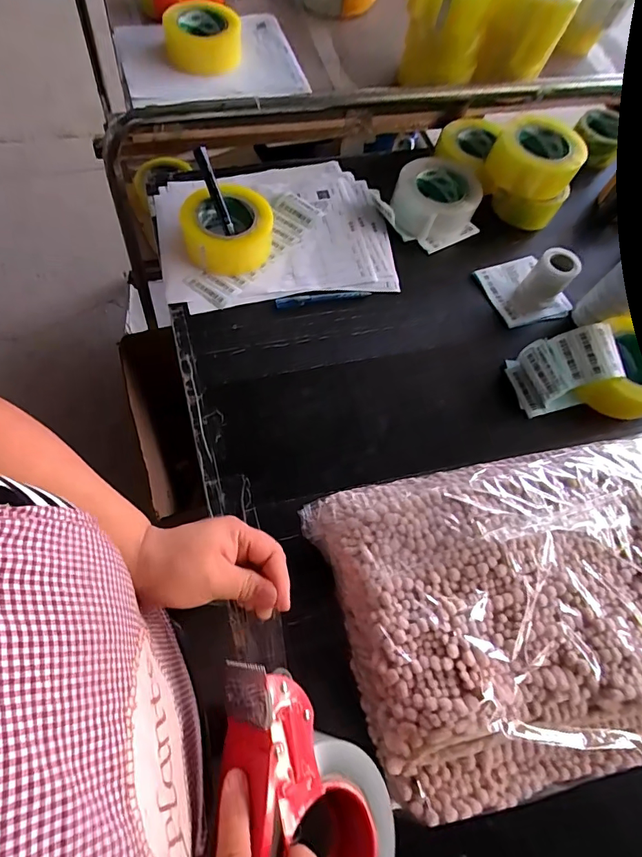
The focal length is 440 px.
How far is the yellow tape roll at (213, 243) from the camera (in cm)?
60.9
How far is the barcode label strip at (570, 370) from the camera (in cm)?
55.5
